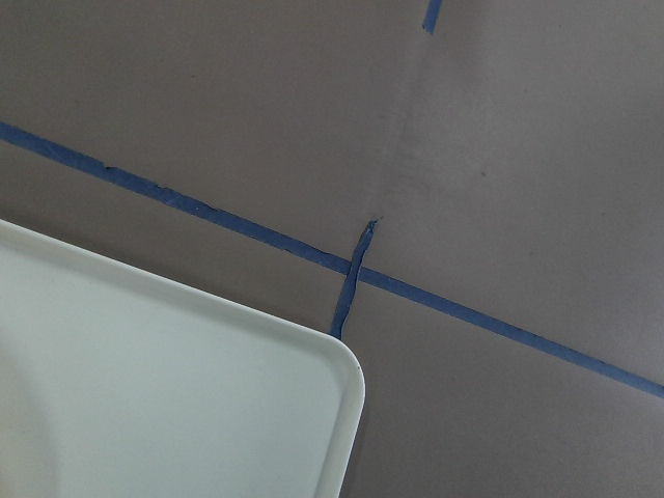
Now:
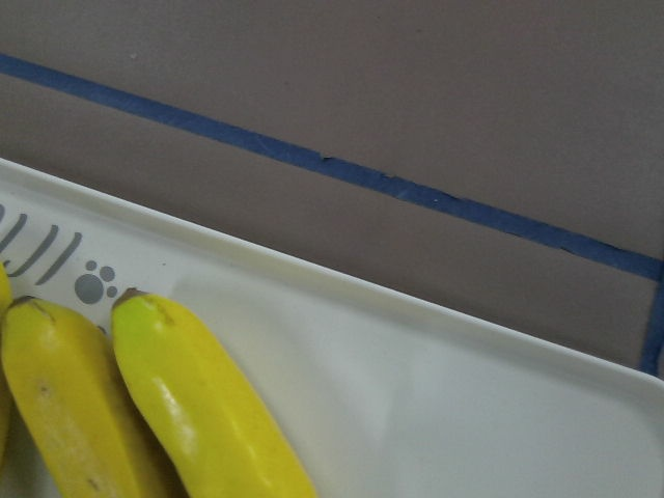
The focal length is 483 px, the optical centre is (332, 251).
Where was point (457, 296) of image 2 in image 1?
[207, 281]
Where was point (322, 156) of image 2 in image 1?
[105, 165]
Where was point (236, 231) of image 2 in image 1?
[21, 222]
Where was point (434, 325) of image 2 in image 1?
[186, 302]
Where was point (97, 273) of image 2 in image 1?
out of view
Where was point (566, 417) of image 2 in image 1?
[277, 366]
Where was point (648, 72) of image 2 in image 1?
[356, 131]
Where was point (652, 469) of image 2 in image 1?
[329, 398]
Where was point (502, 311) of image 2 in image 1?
[240, 293]
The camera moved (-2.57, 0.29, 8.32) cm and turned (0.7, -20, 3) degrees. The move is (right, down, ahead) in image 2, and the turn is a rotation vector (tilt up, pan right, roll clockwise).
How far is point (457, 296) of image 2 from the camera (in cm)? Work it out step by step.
Same point in image 1: (207, 281)
Lens distortion: small
Corrected for the turn = (207, 281) rotated by (-0.7, 20, -3) degrees = (380, 288)
Shift in x = 380 − 457 = -77 px
Pixels from centre = 380 − 332 = 48 px
Depth = (focal length × move right − pixels from centre × move ahead) ÷ shift = (483 × (-2.57) − 48 × 8.32) ÷ (-77) = (-1241.31 − 399.36) ÷ (-77) = -1640.67 ÷ (-77) = 21.3 cm
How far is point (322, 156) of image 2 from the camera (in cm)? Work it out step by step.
Same point in image 1: (105, 165)
Lens distortion: small
Corrected for the turn = (105, 165) rotated by (-0.7, 20, -3) degrees = (285, 185)
Shift in x = 285 − 322 = -37 px
Pixels from centre = 285 − 332 = -47 px
Depth = (focal length × move right − pixels from centre × move ahead) ÷ shift = (483 × (-2.57) − (-47) × 8.32) ÷ (-37) = (-1241.31 − (-391.04)) ÷ (-37) = -850.27 ÷ (-37) = 23.0 cm
